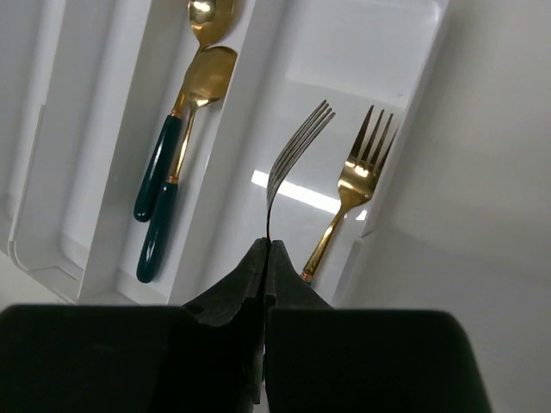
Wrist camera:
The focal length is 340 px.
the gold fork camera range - 196mm
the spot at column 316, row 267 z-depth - 208mm
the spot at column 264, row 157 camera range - 225mm
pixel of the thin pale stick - thin pale stick not found
